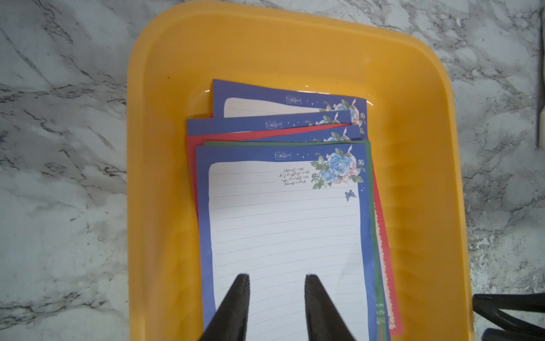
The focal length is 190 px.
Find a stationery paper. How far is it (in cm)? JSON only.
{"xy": [264, 239], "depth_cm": 18.6}
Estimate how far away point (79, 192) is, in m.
0.155
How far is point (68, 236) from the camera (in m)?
0.152
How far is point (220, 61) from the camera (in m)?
0.157
